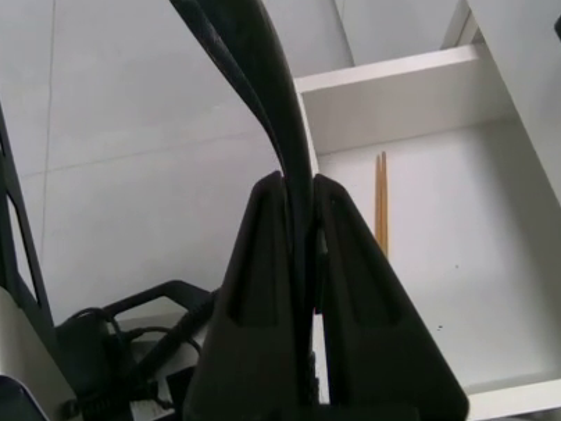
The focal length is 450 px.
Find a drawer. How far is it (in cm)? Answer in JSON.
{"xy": [486, 261], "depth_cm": 47.2}
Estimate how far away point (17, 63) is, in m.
1.203
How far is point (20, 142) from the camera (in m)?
1.108
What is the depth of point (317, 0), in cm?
106.9
